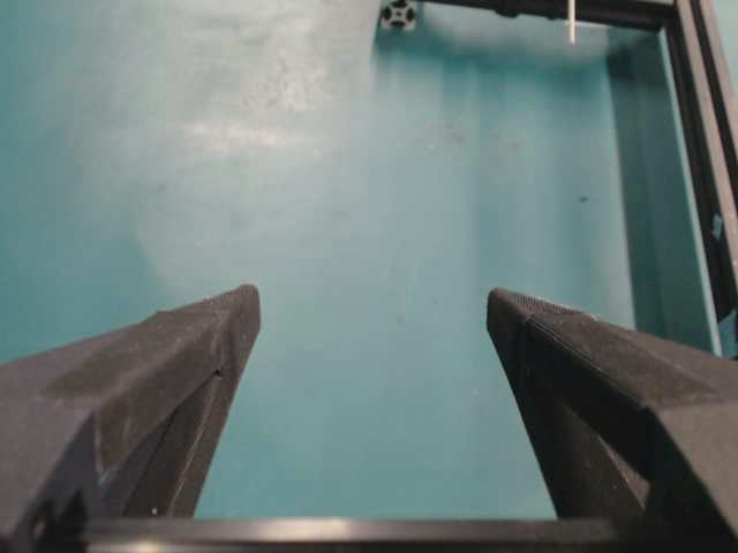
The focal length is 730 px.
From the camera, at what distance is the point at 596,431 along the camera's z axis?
0.111m

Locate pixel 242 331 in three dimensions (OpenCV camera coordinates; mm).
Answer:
(-24, 13, 155)

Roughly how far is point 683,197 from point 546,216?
72 millimetres

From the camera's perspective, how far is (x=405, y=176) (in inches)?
14.25

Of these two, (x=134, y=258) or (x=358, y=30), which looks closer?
(x=134, y=258)

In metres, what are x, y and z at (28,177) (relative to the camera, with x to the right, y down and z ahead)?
(-0.158, -0.045, 0.351)

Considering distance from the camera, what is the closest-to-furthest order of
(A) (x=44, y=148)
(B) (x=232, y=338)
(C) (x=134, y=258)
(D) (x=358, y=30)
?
(B) (x=232, y=338) → (C) (x=134, y=258) → (A) (x=44, y=148) → (D) (x=358, y=30)

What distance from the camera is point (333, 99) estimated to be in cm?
39.2

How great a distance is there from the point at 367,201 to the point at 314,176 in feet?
0.098

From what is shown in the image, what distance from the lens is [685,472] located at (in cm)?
8.9

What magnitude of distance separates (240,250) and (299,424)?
0.089 meters

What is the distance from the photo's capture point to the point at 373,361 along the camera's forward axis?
0.990ft

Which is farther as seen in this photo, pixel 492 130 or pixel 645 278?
pixel 492 130

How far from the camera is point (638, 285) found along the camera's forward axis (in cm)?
33.0

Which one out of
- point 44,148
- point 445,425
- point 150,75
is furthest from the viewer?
point 150,75

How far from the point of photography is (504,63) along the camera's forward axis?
0.415m

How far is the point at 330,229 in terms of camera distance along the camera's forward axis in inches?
13.41

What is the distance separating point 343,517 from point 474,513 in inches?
1.89

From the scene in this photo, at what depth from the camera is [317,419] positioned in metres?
0.285

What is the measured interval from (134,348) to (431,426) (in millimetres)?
192

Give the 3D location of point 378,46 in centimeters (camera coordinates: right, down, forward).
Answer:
(1.2, -12.9, 41.9)

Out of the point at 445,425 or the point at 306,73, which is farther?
the point at 306,73

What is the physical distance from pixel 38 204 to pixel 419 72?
0.211 m
